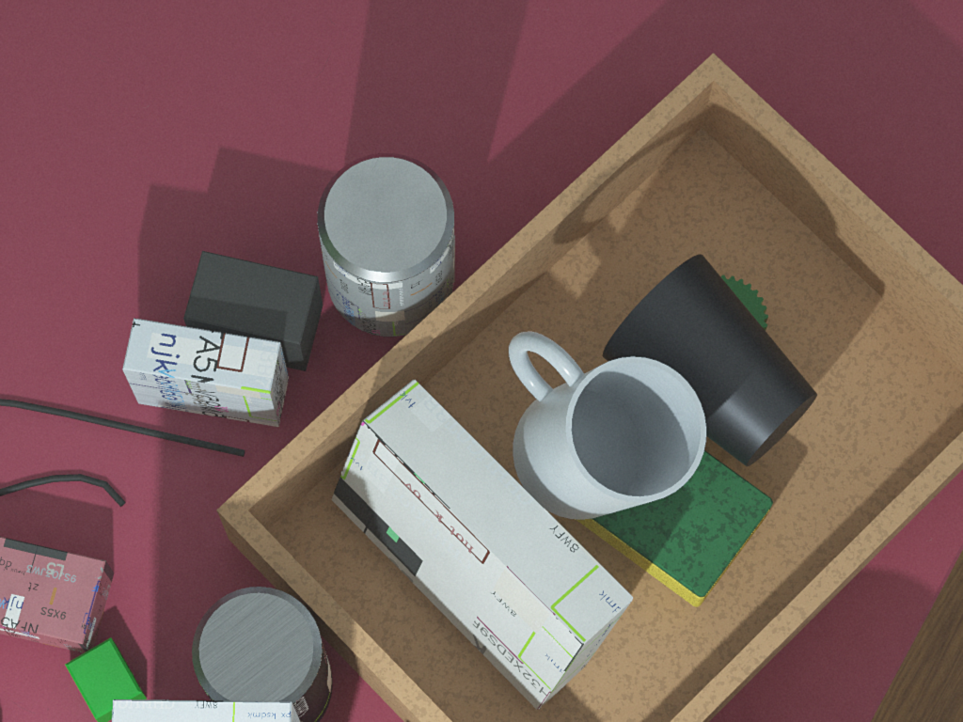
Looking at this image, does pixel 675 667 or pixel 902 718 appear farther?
pixel 902 718

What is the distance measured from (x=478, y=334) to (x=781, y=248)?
184 millimetres

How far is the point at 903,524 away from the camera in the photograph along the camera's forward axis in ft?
4.478

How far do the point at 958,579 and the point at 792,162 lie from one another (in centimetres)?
77.2

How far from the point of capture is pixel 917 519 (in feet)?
4.646

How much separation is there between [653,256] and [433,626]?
25.2 centimetres

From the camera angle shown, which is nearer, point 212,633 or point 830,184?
point 212,633

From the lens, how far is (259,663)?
1.267m

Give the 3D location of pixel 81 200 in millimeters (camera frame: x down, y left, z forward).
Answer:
(-94, 234, 1465)

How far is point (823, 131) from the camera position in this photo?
148.2 cm

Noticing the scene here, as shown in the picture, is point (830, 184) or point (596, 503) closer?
point (596, 503)

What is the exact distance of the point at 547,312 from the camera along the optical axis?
56.91 inches

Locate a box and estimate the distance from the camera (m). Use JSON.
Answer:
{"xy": [478, 544], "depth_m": 1.304}

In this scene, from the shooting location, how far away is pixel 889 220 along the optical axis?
1387 millimetres

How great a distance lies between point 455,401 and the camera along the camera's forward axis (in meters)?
1.430

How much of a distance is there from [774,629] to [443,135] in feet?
1.190

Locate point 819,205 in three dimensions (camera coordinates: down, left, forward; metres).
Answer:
(-0.088, -0.192, 1.422)

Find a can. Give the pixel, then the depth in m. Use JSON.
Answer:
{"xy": [262, 652], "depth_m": 1.269}

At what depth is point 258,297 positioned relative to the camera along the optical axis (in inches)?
54.76
